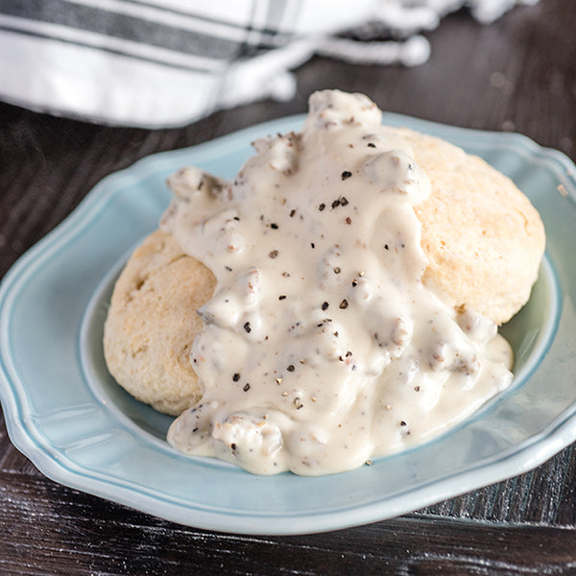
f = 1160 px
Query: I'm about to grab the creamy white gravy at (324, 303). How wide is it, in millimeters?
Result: 125 mm
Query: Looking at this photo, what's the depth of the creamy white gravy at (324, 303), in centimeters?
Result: 38.9 cm
